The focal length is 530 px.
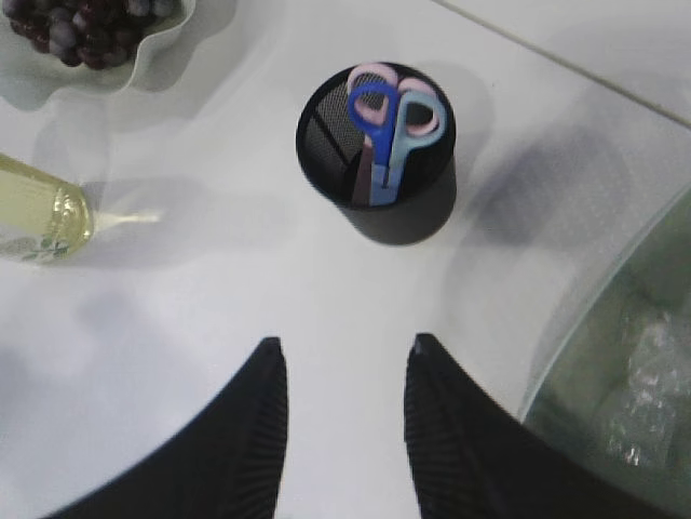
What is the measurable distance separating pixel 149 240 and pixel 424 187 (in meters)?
0.235

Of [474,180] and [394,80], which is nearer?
[394,80]

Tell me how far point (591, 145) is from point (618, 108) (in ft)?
0.096

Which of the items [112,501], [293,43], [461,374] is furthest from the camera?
[293,43]

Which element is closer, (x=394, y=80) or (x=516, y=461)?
(x=516, y=461)

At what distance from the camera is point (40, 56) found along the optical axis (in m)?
0.442

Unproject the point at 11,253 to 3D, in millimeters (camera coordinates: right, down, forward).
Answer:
(-235, 10, 373)

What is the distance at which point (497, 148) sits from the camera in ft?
1.163

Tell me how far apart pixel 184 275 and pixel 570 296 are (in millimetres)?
264

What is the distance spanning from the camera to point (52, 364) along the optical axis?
40.0cm

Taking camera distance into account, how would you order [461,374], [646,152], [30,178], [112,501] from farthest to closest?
[30,178]
[646,152]
[461,374]
[112,501]

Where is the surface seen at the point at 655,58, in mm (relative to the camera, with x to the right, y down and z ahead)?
(197, -115, 342)

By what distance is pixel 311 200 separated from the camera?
1.239ft

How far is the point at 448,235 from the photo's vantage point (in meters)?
0.350

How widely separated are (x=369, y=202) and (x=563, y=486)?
0.270m

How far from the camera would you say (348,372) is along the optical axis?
34.7 centimetres

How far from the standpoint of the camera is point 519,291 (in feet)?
1.090

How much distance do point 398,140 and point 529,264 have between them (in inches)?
4.93

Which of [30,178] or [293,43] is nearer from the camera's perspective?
[30,178]

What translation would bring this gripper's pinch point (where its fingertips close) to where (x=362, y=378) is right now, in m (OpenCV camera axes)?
(0.011, 0.065, 0.222)

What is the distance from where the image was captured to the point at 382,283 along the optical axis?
1.160ft

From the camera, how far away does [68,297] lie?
16.07 inches

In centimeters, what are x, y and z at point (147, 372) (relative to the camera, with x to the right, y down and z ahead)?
(-14.3, 9.5, 38.0)

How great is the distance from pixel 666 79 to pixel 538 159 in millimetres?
92

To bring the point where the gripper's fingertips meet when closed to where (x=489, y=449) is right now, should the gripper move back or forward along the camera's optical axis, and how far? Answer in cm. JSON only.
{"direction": "back", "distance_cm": 4.6}

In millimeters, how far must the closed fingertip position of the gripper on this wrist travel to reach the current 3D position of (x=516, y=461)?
55

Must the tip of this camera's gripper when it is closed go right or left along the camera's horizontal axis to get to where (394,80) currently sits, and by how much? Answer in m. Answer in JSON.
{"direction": "right", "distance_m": 0.024}
